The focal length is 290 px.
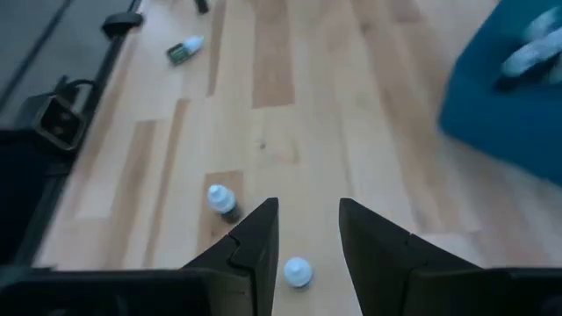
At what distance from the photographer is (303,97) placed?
1.004 ft

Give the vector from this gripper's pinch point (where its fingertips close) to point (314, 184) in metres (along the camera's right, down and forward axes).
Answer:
(0.019, 0.003, 0.142)

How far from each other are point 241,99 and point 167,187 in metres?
0.121

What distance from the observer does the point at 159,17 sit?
0.422m

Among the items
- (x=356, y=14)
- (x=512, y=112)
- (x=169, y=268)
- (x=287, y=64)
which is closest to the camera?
(x=512, y=112)

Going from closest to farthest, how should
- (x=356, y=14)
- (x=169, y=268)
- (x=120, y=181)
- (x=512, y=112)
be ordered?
1. (x=512, y=112)
2. (x=169, y=268)
3. (x=120, y=181)
4. (x=356, y=14)

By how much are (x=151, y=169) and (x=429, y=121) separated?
27.3 centimetres

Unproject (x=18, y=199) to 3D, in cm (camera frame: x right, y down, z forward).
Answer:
(-26.2, 3.9, 28.1)

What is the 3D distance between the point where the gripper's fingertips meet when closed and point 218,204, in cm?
11.6

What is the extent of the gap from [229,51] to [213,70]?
3.7 centimetres

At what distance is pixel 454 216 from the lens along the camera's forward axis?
0.733ft

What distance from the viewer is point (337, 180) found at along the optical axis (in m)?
0.251

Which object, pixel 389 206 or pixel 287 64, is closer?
pixel 389 206

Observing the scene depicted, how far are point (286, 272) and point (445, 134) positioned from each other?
193mm

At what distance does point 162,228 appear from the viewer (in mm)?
246

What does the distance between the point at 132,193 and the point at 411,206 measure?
9.80 inches

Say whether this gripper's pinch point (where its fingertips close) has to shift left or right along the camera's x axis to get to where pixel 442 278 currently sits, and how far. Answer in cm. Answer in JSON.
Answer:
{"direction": "right", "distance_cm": 1.7}

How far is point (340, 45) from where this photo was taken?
0.343 m

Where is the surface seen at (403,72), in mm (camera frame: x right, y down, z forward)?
(132, -95, 308)

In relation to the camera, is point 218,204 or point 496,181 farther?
point 496,181

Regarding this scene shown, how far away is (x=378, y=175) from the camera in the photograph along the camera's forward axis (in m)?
0.249

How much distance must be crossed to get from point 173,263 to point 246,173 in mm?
97

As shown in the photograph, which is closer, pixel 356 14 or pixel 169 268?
pixel 169 268

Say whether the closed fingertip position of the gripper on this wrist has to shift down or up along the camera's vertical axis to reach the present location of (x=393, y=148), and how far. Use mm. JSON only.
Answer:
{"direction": "up", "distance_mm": 29}

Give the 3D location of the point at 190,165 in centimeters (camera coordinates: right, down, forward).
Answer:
(-8.8, 0.5, 27.7)

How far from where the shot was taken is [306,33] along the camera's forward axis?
1.185ft

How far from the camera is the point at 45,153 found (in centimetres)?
27.8
